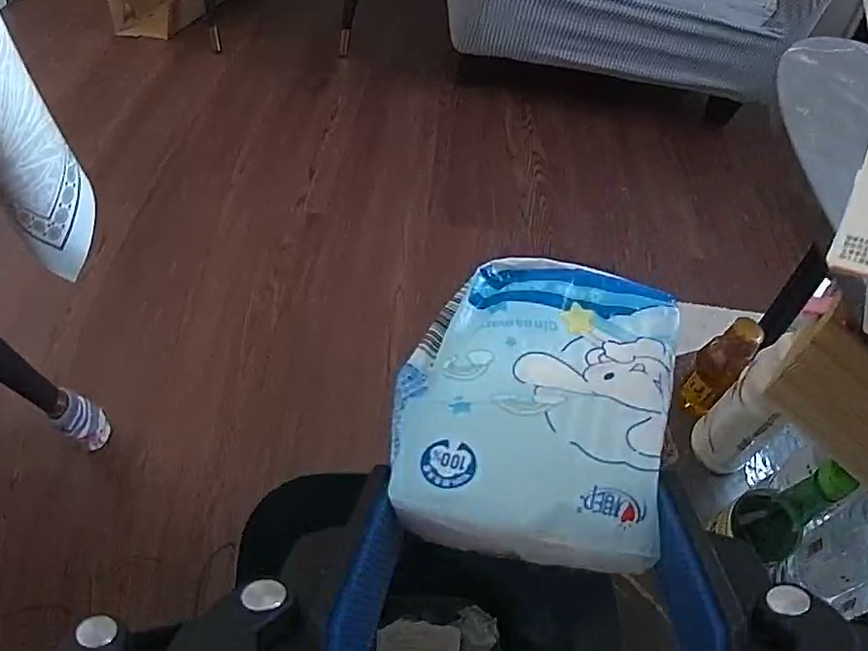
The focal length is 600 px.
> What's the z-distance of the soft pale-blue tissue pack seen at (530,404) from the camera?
About 12.0 centimeters
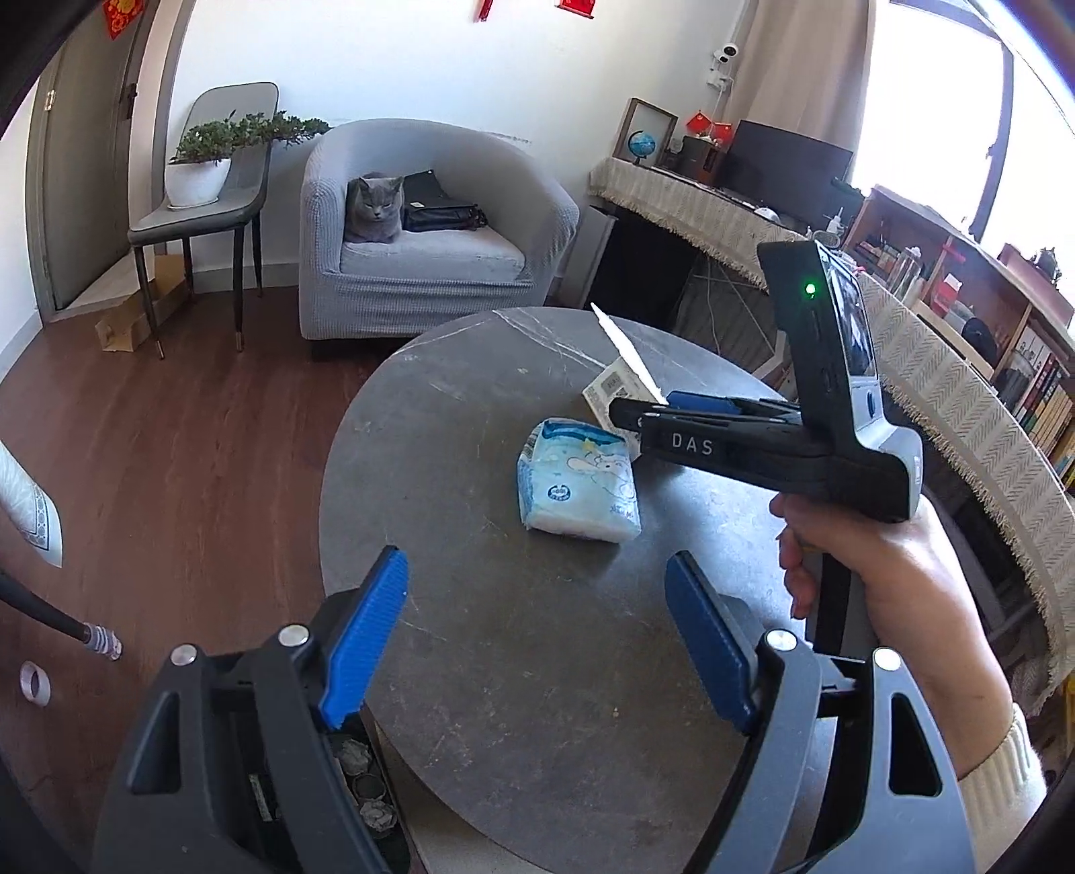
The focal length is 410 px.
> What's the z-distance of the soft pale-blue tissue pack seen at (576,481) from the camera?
About 20.1 centimeters
